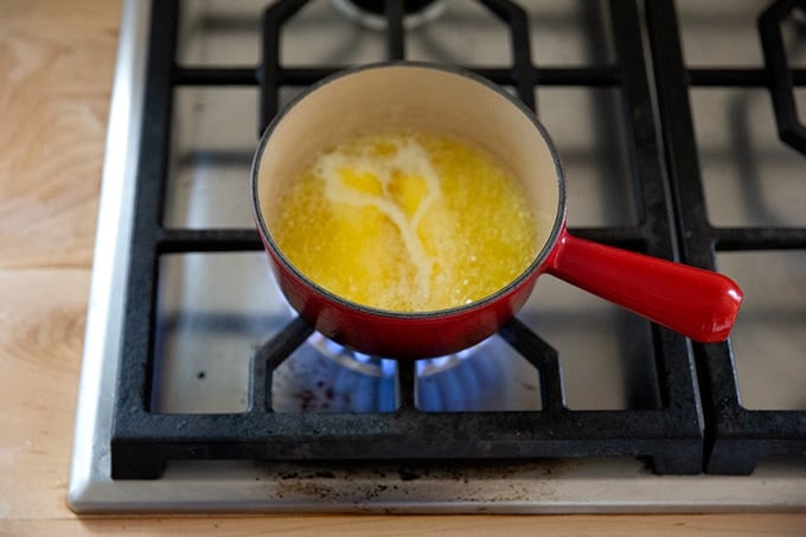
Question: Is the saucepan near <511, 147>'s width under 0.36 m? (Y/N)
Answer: Y

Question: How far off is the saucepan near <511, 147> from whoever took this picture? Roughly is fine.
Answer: Roughly 87 cm.

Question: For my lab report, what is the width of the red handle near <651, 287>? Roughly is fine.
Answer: I'd estimate 3 cm.

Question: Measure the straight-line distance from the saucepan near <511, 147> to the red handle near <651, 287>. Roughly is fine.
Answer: Approximately 13 cm.

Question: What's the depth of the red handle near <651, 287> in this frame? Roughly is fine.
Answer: That's 78 cm.

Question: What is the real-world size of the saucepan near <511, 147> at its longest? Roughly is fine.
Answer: Maybe 27 cm.

